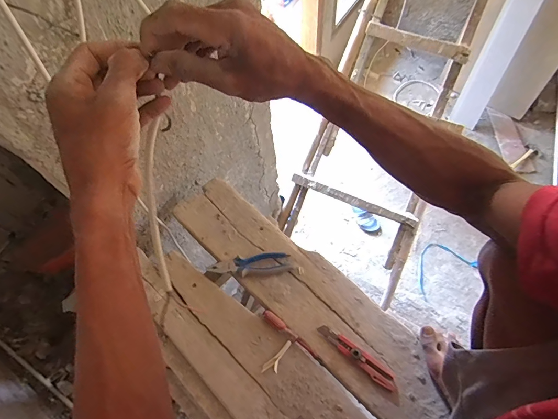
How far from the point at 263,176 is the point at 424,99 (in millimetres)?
1770

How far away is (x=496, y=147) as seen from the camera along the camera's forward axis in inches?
92.61

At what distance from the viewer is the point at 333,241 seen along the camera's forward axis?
6.679ft

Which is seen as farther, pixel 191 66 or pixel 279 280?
pixel 279 280

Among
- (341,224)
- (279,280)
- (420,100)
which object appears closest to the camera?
(279,280)

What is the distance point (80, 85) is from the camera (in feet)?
0.808

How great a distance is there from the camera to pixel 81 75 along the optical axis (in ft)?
0.834

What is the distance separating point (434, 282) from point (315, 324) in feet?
4.676

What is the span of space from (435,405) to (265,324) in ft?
1.156

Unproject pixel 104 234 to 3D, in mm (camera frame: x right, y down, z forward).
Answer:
(-125, 18, 240)

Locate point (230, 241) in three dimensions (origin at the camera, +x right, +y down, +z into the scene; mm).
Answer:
(-120, 79, 817)

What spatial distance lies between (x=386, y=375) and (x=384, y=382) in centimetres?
1.2

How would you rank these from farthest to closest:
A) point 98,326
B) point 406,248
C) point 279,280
point 406,248
point 279,280
point 98,326

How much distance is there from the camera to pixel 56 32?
0.506 metres

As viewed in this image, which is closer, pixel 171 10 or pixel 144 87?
pixel 171 10

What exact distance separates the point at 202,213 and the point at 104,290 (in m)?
0.630

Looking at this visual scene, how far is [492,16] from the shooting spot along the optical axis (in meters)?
2.205

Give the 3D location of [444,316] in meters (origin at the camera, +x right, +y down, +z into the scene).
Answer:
(0.887, 0.573, 1.792)

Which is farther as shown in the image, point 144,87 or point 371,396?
point 371,396

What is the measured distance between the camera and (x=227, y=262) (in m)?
0.764

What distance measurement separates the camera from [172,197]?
37.61 inches

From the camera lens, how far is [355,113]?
12.66 inches

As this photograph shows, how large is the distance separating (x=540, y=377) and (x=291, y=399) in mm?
429
